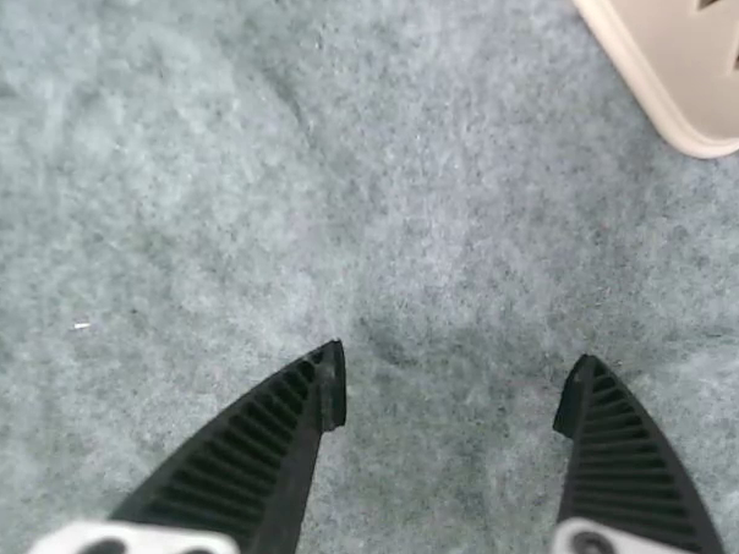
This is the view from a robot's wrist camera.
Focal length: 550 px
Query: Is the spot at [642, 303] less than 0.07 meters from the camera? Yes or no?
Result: No.
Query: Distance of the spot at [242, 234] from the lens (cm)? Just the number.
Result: 13.4
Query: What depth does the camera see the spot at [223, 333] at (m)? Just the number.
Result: 0.135
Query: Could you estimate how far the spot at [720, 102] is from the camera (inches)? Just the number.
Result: 5.0
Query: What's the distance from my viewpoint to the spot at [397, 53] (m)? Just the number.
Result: 0.137
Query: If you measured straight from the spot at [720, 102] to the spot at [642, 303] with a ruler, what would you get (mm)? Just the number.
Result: 55
